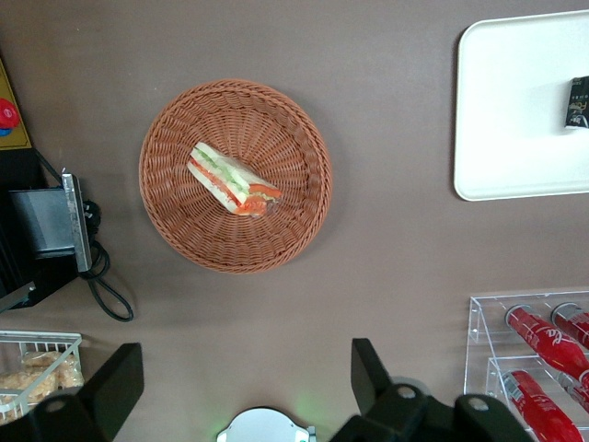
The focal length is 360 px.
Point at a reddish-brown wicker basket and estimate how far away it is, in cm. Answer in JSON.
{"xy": [235, 241], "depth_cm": 60.8}
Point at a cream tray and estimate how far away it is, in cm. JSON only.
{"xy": [521, 110], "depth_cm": 54.9}
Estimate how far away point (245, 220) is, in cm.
60.2
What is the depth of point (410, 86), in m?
0.55
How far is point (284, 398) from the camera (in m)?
0.72
